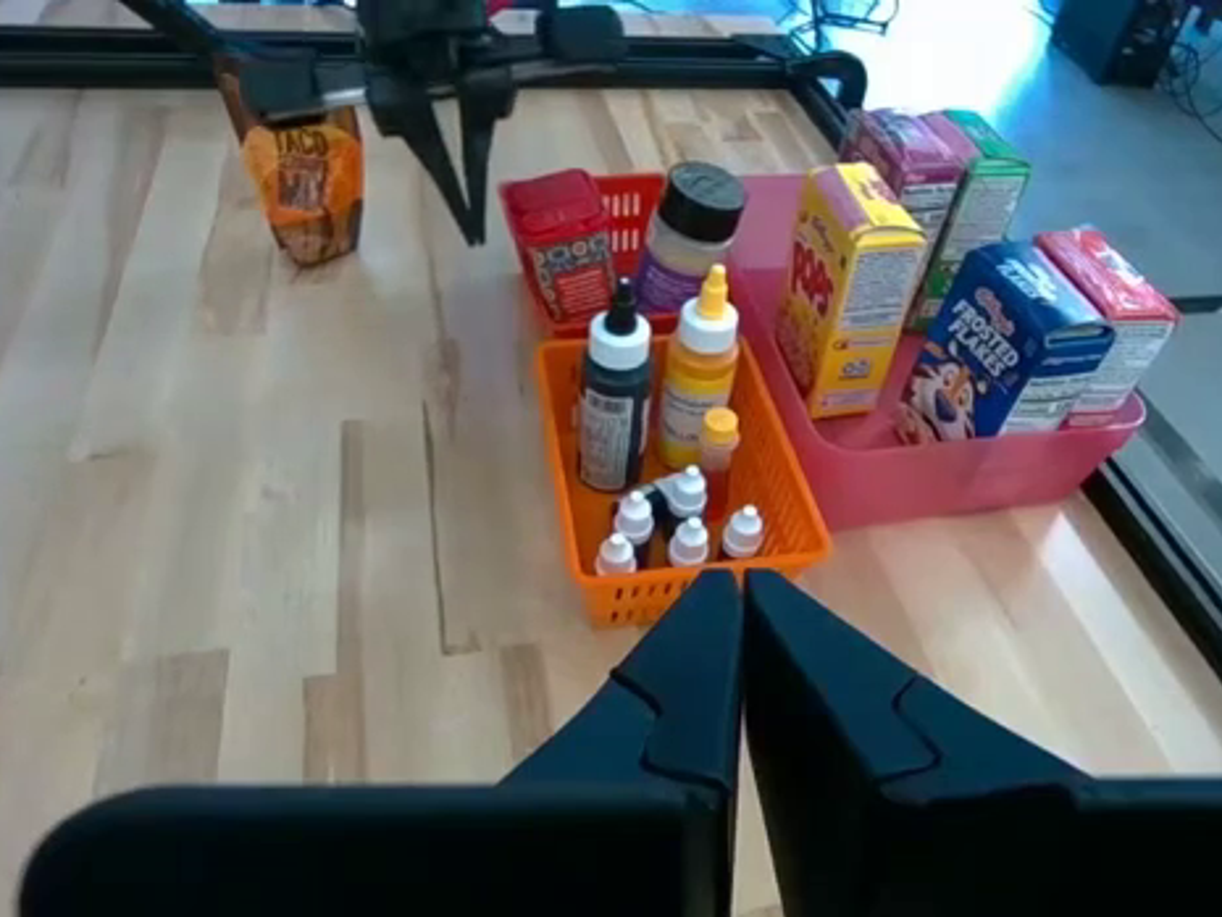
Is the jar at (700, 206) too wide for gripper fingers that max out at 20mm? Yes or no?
yes
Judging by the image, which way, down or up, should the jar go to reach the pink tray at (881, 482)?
down
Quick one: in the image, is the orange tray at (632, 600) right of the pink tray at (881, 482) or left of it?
left
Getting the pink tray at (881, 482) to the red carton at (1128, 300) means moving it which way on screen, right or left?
right
